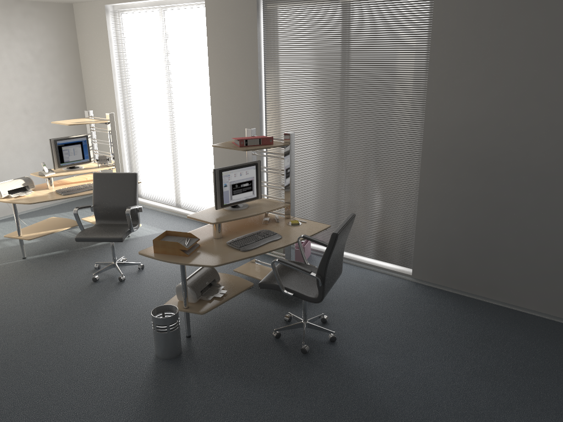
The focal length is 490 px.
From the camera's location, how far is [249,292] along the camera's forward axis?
4868 mm

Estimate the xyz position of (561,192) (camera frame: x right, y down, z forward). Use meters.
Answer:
(2.31, -0.16, 4.03)

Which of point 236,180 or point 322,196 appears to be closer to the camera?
point 236,180

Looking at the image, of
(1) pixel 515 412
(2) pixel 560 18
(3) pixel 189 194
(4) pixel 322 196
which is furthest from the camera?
(3) pixel 189 194

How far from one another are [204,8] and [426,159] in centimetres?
328

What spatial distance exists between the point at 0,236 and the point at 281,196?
3754 millimetres

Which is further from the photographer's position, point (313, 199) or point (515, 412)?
point (313, 199)

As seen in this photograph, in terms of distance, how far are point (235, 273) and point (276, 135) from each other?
170 cm

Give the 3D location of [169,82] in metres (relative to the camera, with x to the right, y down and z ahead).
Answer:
(-1.53, -1.75, 6.63)

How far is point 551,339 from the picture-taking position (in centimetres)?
402

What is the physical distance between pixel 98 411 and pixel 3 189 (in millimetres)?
3326

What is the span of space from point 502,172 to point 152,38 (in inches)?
188

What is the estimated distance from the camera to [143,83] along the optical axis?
6.94m

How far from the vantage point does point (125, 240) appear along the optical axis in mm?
6238

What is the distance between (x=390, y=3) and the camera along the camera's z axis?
455 cm

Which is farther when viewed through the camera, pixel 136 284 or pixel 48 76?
pixel 48 76

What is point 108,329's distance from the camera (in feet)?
13.9

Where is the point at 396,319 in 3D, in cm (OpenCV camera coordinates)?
(102, 97, 434)

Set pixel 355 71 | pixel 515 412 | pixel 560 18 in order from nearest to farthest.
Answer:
pixel 515 412
pixel 560 18
pixel 355 71

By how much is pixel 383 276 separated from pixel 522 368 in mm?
1745

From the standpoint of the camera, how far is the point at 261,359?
3.80m

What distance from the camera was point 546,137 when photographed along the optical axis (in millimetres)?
3990

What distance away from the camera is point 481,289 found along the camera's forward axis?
465cm
